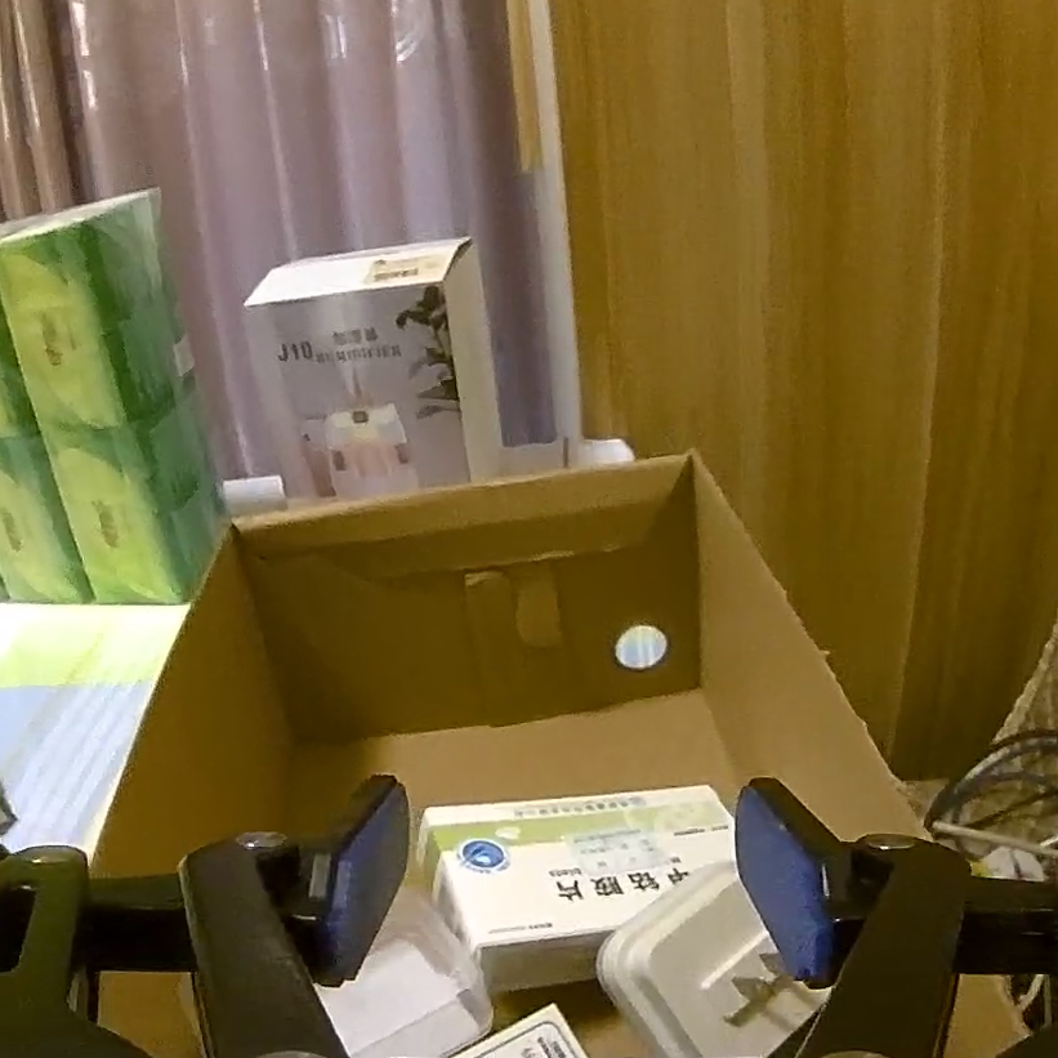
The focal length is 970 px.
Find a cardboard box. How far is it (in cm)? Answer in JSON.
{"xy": [369, 347], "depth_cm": 57.0}
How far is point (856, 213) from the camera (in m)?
0.686
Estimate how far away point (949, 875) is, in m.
0.087
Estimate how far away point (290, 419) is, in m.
0.599
